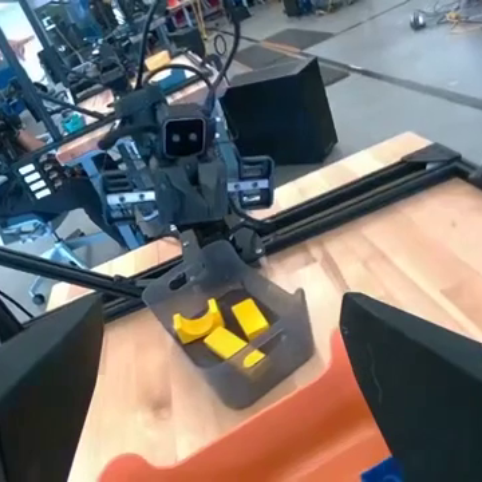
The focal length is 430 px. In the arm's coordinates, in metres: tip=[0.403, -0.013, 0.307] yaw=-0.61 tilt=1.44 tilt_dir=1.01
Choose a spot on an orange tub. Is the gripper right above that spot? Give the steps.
Orange tub: pixel (311, 441)
Spot straight below the gripper: below the picture
Error right in the picture ≈ -0.018 m
Error up in the picture ≈ 0.161 m
Picture right, in the arm's axes = (cos(yaw), sin(yaw)) = (cos(-0.61), sin(-0.61)) = (0.820, -0.573)
Picture up, in the arm's axes = (-sin(yaw), cos(yaw)) = (0.573, 0.820)
Move = error right * picture right + error up * picture up = -0.018 * (0.820, -0.573) + 0.161 * (0.573, 0.820) = (0.077, 0.142) m
Goal = tip + move = (0.403, -0.013) + (0.077, 0.142) = (0.480, 0.129) m
Distance to move = sqrt(0.077^2 + 0.142^2) = 0.162 m
Lined up (within 0.02 m)? 0.162 >= 0.02, so no
